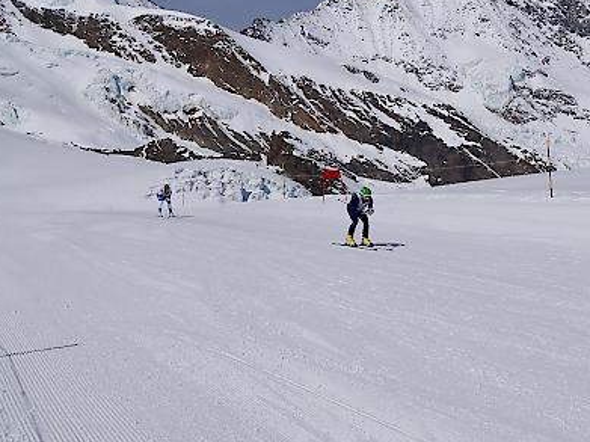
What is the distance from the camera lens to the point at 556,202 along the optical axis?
808 inches

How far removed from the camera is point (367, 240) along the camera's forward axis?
54.6ft

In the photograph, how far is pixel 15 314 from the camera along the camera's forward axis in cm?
932

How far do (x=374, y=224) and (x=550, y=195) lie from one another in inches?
239

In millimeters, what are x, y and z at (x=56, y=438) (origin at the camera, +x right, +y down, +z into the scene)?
(-1679, 1542, 4948)

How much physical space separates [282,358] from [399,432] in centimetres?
218

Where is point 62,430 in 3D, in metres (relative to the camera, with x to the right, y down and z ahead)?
(-1.68, 1.53, 5.09)

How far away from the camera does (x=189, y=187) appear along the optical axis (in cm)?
4361

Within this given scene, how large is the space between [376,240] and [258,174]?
29.8 m

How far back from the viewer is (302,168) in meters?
62.1

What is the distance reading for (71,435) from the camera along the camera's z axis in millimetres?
5003

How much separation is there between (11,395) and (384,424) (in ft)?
10.4

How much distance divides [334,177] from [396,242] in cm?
2050

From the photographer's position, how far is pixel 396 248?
16327mm

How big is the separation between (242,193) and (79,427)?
3990 centimetres

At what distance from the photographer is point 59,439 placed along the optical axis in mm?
4921

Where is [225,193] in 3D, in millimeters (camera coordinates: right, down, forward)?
(-4388, -1737, 44244)

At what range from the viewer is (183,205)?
4094 centimetres
